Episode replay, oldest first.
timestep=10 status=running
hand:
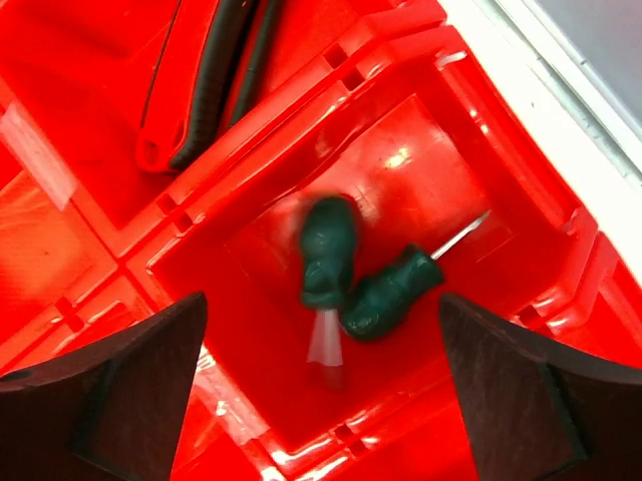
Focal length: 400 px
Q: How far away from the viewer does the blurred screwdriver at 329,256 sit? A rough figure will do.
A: ~21 cm
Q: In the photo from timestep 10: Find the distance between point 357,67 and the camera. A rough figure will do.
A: ~15 cm
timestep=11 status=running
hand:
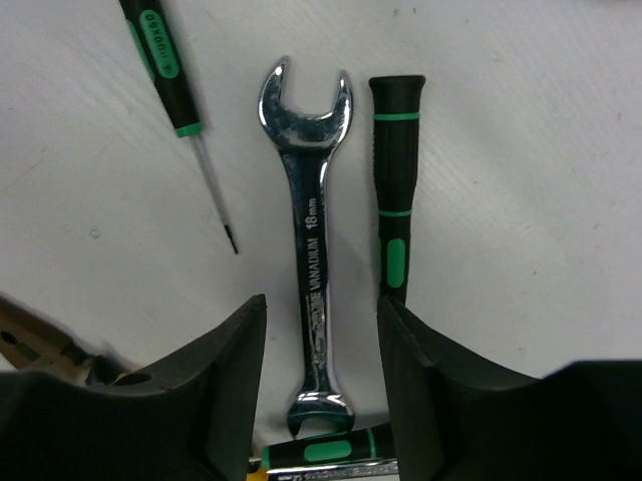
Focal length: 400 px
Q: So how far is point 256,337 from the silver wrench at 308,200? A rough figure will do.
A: ~6 cm
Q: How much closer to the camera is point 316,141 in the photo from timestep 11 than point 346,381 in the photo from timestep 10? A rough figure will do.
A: 4 cm
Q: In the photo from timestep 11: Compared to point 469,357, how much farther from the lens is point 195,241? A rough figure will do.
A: ~8 cm
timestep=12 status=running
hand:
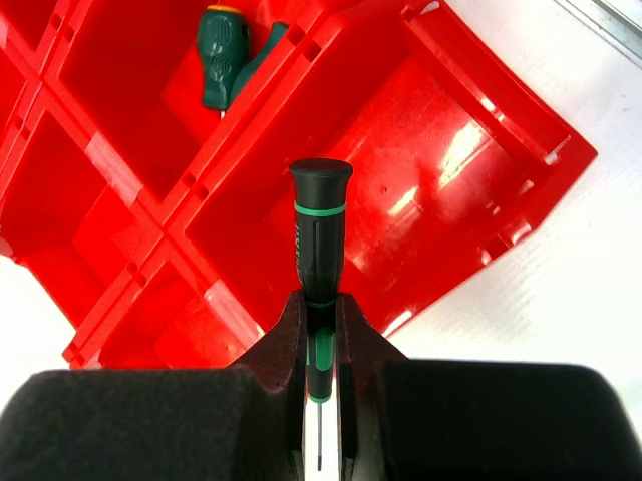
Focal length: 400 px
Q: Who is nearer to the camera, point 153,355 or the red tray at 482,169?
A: The red tray at 482,169
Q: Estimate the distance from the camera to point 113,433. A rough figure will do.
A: ~3 cm
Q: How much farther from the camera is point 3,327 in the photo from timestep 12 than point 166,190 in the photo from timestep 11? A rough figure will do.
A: 28 cm
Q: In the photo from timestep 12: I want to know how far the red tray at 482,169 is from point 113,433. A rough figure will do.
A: ~22 cm
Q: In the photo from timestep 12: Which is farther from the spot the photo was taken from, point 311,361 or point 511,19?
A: Point 511,19
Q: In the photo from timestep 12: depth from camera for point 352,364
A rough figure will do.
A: ~8 cm
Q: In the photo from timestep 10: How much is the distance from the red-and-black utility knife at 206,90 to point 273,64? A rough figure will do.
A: ~5 cm
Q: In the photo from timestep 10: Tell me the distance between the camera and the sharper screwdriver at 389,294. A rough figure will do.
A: ~20 cm
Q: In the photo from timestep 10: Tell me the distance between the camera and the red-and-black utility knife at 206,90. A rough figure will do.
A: ~19 cm
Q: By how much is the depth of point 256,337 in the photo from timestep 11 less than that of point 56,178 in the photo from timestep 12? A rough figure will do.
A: 16 cm
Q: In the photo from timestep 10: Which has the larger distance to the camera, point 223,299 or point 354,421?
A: Point 223,299
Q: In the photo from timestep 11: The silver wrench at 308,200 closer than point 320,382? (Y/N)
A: Y
